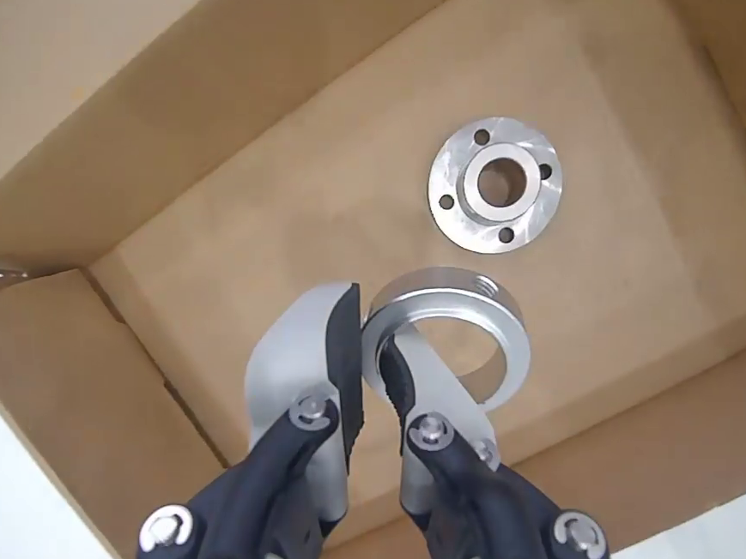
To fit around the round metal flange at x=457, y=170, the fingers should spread 0.056m.
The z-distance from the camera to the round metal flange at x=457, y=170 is 0.174m.
